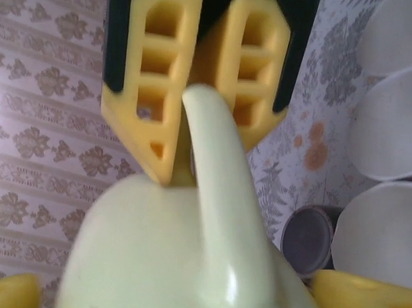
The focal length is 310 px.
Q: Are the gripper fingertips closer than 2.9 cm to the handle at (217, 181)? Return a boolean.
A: False
